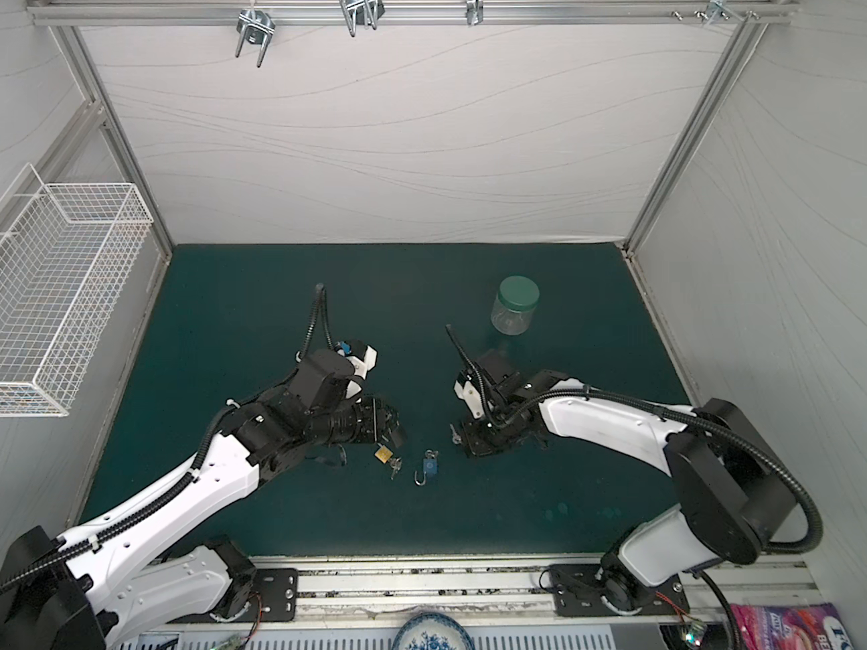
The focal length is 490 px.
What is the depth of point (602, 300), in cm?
114.2
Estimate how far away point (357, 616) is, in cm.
74.1
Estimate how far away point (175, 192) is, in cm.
113.6
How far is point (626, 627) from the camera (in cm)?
73.1
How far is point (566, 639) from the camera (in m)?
0.723
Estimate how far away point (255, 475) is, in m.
0.523
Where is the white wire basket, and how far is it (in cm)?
(19, 319), 69.9 cm
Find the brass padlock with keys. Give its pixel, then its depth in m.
(382, 453), 0.890 m
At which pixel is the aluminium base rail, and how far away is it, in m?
(340, 589), 0.768 m
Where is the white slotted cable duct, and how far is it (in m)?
(221, 644), 0.698 m
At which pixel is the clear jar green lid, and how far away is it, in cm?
(518, 295), 101.1 cm
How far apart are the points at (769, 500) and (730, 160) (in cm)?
71.7
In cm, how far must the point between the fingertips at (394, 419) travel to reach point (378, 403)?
10.6
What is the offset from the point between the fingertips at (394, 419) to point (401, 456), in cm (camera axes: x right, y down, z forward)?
1.5, 10.0, 12.1
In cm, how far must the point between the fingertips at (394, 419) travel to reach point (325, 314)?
20.6
